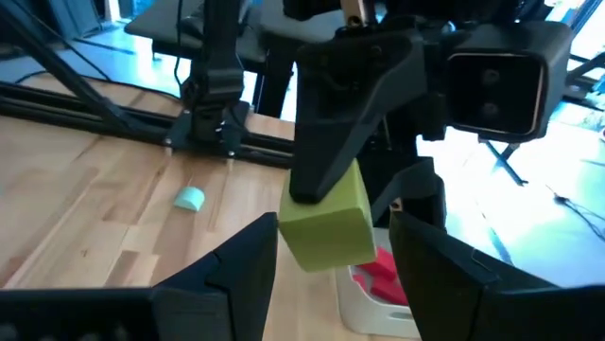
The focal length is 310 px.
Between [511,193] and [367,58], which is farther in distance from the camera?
[511,193]

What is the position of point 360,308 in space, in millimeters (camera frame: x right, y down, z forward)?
(59, 155, 345)

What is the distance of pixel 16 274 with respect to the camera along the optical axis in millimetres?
327

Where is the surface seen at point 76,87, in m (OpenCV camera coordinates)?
(-0.366, -0.131, 0.477)

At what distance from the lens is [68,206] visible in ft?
1.34

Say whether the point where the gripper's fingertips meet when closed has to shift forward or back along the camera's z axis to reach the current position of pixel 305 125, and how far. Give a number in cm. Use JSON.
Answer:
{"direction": "forward", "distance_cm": 3.0}

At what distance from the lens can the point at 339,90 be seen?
150 millimetres

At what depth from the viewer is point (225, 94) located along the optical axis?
19.49 inches

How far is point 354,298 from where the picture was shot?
13.98 inches

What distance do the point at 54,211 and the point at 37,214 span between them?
1.7 cm

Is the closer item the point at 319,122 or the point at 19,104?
the point at 319,122

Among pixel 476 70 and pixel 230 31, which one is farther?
pixel 230 31

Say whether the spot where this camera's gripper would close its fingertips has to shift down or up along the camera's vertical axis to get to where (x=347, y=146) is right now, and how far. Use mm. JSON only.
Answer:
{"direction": "up", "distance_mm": 28}

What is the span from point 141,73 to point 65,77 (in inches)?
90.67

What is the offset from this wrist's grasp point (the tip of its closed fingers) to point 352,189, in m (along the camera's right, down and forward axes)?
(0.006, -0.011, 0.007)

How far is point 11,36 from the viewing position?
1.417ft

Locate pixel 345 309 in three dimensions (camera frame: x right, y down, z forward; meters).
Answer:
(0.046, 0.170, 0.375)

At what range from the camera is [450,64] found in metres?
0.16

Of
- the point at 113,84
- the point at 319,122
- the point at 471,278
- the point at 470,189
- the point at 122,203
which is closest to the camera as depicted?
the point at 471,278

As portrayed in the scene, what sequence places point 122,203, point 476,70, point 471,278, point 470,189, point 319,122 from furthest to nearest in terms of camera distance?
point 470,189 → point 122,203 → point 476,70 → point 319,122 → point 471,278

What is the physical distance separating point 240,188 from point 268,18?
0.59 meters

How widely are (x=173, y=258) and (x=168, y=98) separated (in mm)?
416

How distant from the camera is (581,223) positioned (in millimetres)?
2506

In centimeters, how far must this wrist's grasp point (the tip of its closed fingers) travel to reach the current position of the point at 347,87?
7.2

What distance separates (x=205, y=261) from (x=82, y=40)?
337.3cm

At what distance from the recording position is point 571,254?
83.79 inches

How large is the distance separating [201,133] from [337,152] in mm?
466
